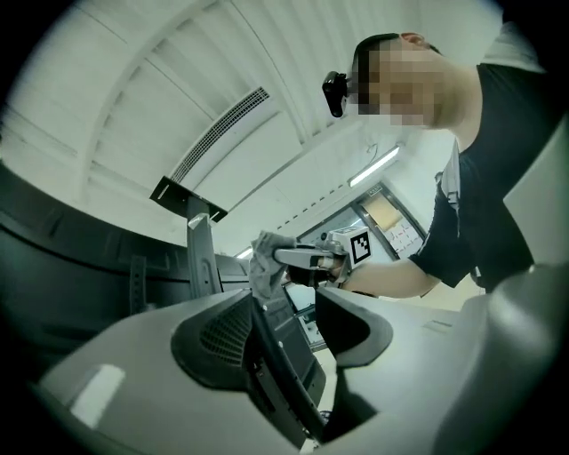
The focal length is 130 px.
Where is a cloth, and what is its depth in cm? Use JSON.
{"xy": [264, 267], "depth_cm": 21.4}
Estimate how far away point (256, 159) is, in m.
1.21
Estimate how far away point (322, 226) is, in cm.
345.7
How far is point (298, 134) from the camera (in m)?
1.46
